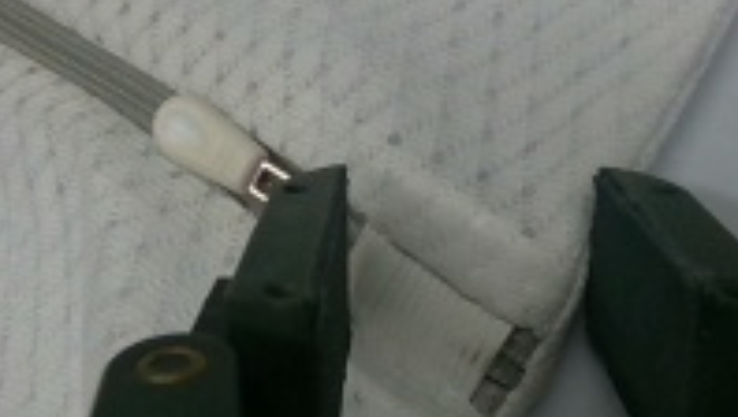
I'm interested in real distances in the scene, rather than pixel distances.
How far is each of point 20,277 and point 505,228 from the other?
0.260ft

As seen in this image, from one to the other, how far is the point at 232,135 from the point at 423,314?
3.7 cm

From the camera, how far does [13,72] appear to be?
14.4 cm

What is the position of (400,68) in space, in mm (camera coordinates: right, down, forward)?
(5, -23, 132)

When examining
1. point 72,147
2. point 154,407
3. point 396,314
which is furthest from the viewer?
point 72,147

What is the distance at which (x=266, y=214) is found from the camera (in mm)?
89

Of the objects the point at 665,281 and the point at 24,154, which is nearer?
the point at 665,281

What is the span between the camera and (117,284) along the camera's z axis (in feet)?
0.410

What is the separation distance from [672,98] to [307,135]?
5.4 cm

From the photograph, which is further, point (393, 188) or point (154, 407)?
point (393, 188)

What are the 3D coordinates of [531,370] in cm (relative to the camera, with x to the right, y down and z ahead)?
(2.1, 2.0, 10.2)

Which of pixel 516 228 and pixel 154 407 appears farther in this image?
pixel 516 228

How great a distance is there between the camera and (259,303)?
0.073m

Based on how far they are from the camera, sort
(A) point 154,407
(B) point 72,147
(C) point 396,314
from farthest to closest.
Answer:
1. (B) point 72,147
2. (C) point 396,314
3. (A) point 154,407

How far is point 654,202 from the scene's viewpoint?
0.086m

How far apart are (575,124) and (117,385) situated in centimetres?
8.1

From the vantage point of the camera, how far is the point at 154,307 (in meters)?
0.121

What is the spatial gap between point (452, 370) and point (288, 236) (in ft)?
0.106

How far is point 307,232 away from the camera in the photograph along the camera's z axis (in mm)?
85

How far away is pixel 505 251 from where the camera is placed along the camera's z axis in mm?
106

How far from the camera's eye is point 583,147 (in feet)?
0.391

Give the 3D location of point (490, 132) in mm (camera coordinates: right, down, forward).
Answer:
(19, -12, 127)
